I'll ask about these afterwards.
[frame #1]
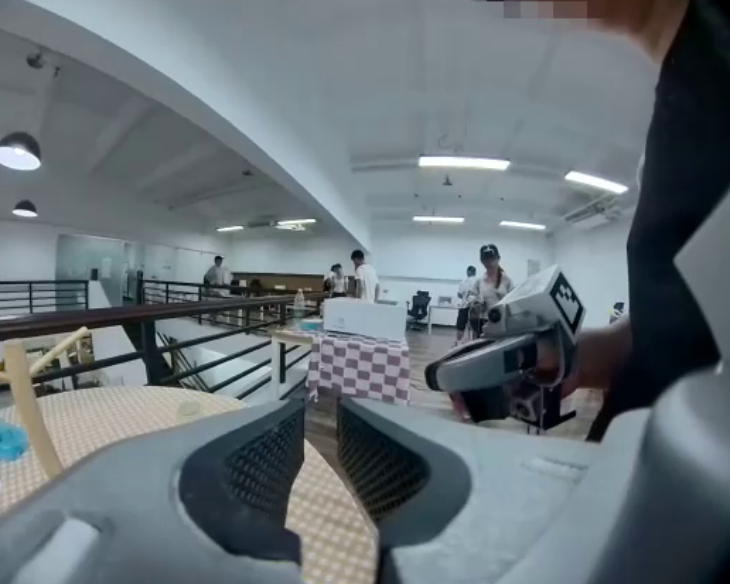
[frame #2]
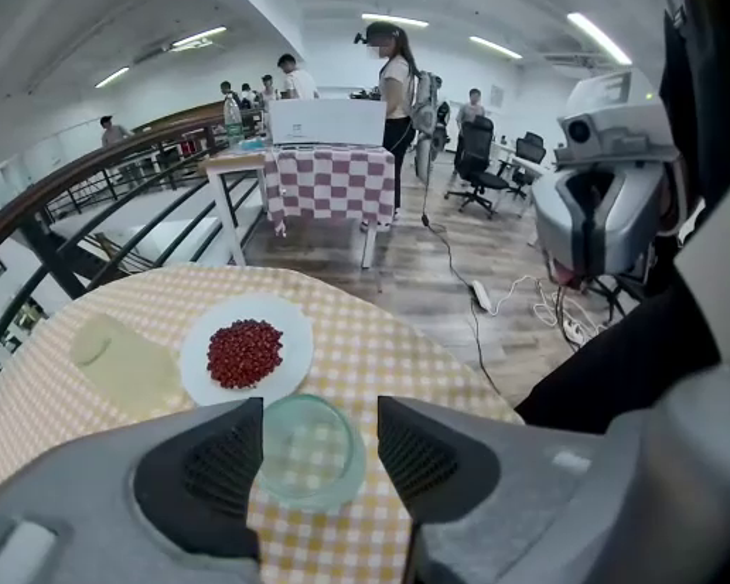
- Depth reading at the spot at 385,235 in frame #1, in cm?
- ~633cm.
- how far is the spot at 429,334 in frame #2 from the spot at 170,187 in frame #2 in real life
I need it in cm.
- ~406cm.
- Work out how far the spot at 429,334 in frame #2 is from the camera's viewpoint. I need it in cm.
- ~123cm.
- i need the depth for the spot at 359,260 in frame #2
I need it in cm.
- ~161cm.
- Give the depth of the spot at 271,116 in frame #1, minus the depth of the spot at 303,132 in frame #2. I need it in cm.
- 42cm.
